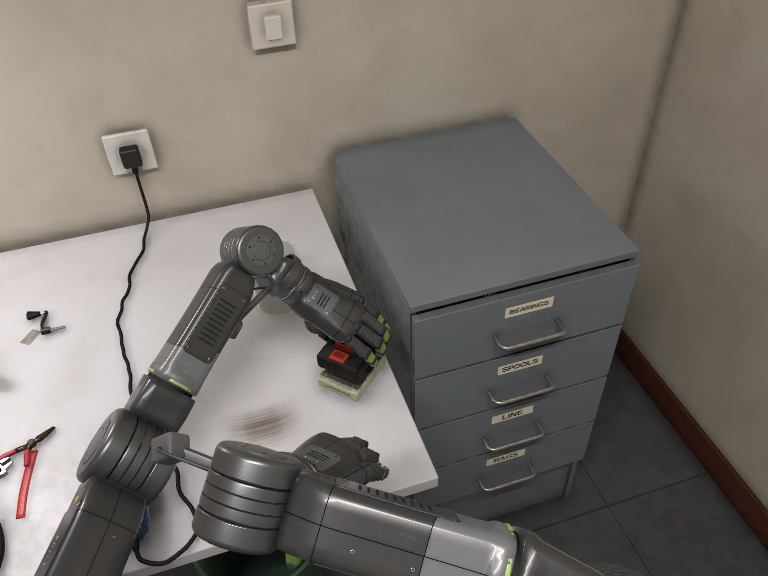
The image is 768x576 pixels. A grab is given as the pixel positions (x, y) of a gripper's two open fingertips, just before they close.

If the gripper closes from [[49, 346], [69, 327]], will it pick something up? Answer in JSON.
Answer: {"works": false, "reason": "slips"}

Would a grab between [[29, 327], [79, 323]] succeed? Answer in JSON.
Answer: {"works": true}

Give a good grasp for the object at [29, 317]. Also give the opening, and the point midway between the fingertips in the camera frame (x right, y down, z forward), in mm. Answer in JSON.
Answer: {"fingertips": [[42, 341], [44, 307]], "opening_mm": 87, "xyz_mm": [-592, 64, 1215]}

